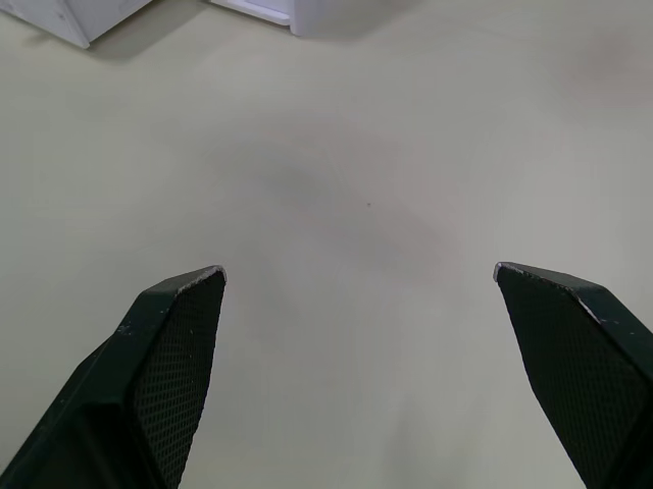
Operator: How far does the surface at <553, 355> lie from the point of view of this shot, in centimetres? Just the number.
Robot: 7.7
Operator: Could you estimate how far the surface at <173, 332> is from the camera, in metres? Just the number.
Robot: 0.069
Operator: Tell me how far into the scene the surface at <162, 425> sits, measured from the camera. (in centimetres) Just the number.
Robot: 6.3
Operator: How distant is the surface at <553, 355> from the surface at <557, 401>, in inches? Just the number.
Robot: 0.3
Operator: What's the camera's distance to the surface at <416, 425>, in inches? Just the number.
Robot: 4.6
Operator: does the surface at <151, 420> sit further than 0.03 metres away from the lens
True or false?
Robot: true
